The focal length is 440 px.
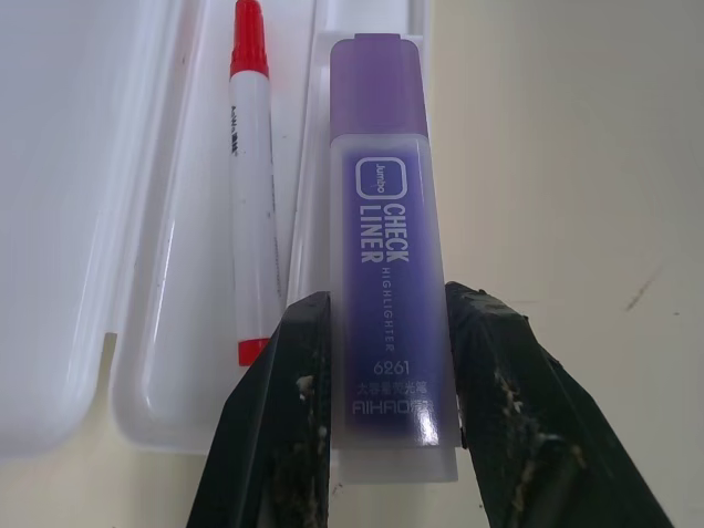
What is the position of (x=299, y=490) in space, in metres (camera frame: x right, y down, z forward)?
(-0.007, 0.032, 0.061)

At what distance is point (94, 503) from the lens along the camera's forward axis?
13.0cm

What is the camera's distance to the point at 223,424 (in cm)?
6.0

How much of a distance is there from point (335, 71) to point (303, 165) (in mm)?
41

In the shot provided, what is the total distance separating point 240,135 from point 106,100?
0.180 feet

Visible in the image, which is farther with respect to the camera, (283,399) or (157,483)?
(157,483)

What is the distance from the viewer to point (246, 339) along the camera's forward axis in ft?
0.430

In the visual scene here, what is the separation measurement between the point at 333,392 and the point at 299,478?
23mm

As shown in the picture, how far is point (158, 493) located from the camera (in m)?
0.131

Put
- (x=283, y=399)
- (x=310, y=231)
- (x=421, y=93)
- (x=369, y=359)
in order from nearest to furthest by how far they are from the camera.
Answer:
(x=283, y=399), (x=369, y=359), (x=421, y=93), (x=310, y=231)

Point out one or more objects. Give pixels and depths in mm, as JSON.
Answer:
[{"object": "purple marker", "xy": [386, 252], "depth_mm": 90}]

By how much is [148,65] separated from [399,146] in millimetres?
108

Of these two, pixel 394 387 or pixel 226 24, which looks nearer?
pixel 394 387

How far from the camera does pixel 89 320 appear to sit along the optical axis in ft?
0.447

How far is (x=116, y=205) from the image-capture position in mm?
145

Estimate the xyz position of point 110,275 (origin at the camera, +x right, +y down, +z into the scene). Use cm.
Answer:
(-7.8, 0.4, 13.9)

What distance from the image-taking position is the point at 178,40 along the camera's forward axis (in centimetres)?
15.6

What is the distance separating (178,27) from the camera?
157mm
